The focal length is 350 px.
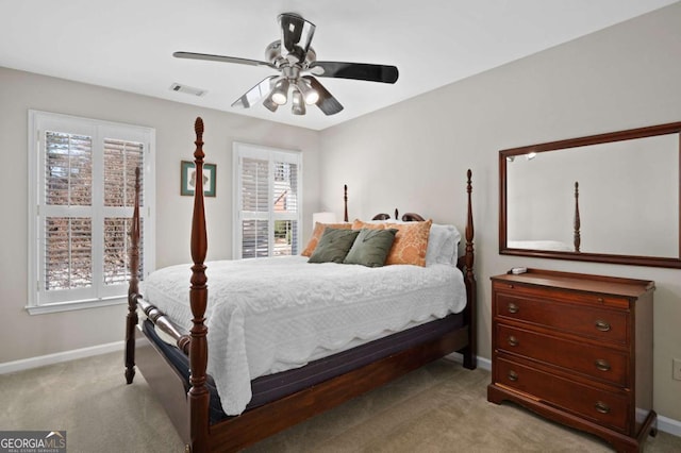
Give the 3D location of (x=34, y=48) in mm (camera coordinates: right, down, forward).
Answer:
(-2347, -1368, 2699)

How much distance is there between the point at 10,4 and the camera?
218 cm

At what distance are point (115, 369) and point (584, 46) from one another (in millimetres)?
4556

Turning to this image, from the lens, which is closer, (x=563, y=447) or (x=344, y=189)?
(x=563, y=447)

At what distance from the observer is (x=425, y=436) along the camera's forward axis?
2113 mm

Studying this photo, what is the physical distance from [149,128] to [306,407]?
3.26 metres

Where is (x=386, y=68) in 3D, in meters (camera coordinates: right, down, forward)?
(0.29, -0.99, 2.20)

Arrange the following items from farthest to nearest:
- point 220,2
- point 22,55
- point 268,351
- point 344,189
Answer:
point 344,189 → point 22,55 → point 220,2 → point 268,351

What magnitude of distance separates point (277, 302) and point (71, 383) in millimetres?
2200

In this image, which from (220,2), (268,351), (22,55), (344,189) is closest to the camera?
(268,351)

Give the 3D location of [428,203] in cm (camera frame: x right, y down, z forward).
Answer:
(91, -24, 364)

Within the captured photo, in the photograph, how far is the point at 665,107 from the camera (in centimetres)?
222

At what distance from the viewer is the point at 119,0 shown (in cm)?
214

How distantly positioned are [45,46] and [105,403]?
2686 millimetres

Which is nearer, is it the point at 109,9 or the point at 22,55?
the point at 109,9

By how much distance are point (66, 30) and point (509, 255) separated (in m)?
3.76

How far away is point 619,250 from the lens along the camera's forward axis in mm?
2395

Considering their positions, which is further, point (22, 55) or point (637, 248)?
point (22, 55)

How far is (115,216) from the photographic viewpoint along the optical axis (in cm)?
352

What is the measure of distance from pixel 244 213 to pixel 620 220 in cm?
370

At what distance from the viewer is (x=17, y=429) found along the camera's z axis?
2156mm

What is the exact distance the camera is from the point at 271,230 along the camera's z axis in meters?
4.64

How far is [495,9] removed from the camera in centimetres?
223
